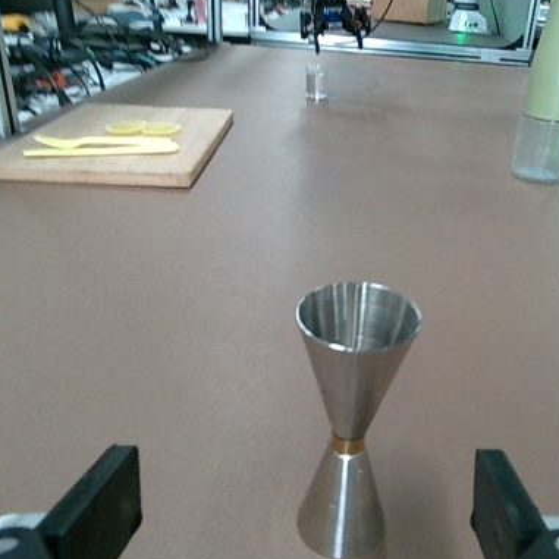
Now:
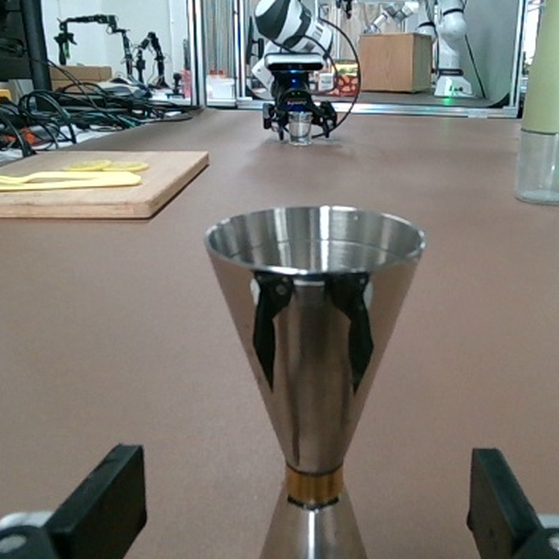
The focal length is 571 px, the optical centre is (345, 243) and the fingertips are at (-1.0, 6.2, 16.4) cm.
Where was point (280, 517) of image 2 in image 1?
[327, 460]
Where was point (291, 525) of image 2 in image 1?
[333, 466]
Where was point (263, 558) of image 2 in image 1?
[315, 480]
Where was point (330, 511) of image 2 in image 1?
[361, 461]
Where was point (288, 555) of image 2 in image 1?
[331, 483]
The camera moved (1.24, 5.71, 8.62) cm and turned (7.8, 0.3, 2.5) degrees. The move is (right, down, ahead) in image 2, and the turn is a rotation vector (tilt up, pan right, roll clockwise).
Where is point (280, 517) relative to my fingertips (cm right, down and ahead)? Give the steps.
Same point in image 1: (327, 460)
Lens distortion: small
With the camera's turn undone = (327, 460) rotated by (-7.8, -0.3, -2.5) degrees = (335, 555)
Parallax in x = 335 - 280 = 55 px
Pixels from centre = 335 - 345 = -10 px
Depth = (focal length * move right - pixels from centre * move ahead) / parallax = (571 * 1.24 - (-10) * 8.62) / 55 = (708.04 - (-86.2)) / 55 = 794.24 / 55 = 14.4 cm
Right of the camera = (x - centre x) * depth / focal length = (280 - 345) * 14.4 / 571 = -1.6 cm
Down from the camera = (y - centre y) * depth / focal length = (517 - 243) * 14.4 / 571 = 6.9 cm
Offset = (right, down, depth) - fingertips = (-1.6, 6.9, 14.4) - (-1.0, 6.2, 16.4) = (-0.6, 0.7, -2.0) cm
If I closed now, would that point be between the fingertips? yes
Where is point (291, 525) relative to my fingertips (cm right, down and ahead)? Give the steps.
Same point in image 1: (333, 466)
Lens distortion: small
With the camera's turn undone = (333, 466) rotated by (-7.8, -0.3, -2.5) degrees = (341, 562)
Parallax in x = 341 - 291 = 50 px
Pixels from centre = 341 - 345 = -4 px
Depth = (focal length * move right - pixels from centre * move ahead) / parallax = (571 * 1.24 - (-4) * 8.62) / 50 = (708.04 - (-34.48)) / 50 = 742.52 / 50 = 14.9 cm
Right of the camera = (x - centre x) * depth / focal length = (291 - 345) * 14.9 / 571 = -1.4 cm
Down from the camera = (y - centre y) * depth / focal length = (525 - 243) * 14.9 / 571 = 7.4 cm
Offset = (right, down, depth) - fingertips = (-1.4, 7.4, 14.9) - (-1.0, 6.2, 16.4) = (-0.4, 1.2, -1.5) cm
If I closed now, would that point be between the fingertips? maybe
